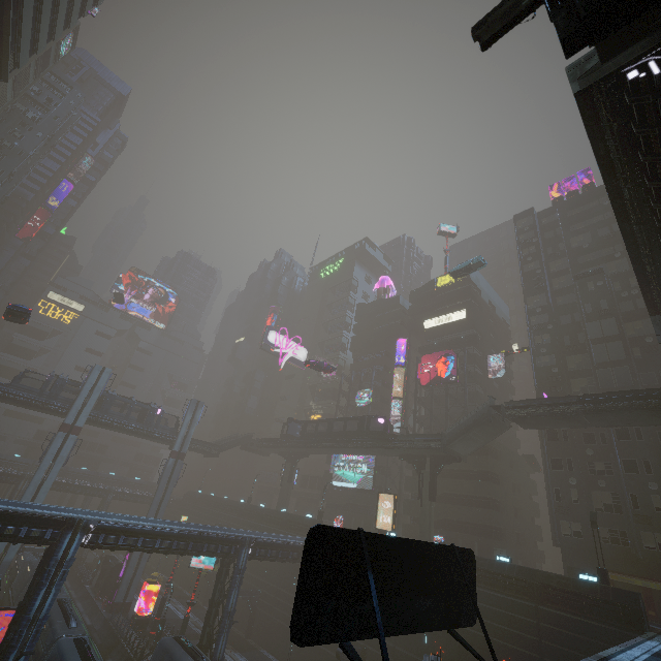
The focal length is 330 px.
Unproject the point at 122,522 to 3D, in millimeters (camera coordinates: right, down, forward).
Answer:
(-14935, 13749, 23719)

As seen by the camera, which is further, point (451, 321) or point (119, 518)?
point (451, 321)

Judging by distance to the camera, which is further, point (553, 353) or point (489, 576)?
point (553, 353)

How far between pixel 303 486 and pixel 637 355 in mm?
58202

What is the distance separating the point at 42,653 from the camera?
22.6 m

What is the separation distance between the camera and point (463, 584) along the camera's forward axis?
1047 centimetres

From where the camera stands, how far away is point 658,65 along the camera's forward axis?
10.1 metres

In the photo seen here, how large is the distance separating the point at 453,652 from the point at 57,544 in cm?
3072

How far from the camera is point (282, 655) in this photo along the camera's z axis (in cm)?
3697

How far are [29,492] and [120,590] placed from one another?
649 inches

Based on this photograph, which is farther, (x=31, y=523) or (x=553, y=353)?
(x=553, y=353)

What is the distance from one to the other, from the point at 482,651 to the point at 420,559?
25622 mm

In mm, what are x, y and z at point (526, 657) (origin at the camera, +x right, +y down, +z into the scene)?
(13768, 22996, 23250)

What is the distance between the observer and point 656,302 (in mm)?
20109

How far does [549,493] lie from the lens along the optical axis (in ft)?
113

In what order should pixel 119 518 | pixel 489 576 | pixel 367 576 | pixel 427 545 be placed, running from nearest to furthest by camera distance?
pixel 367 576 → pixel 427 545 → pixel 119 518 → pixel 489 576

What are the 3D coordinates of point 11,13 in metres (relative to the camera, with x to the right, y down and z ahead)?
(-25.79, -25.62, 26.75)

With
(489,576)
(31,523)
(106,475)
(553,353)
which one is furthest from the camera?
(106,475)

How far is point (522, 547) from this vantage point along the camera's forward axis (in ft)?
136

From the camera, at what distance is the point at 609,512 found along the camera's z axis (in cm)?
3175

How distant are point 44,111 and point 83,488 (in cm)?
7655

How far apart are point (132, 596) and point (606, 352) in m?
63.9

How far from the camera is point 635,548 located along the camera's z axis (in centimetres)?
2852
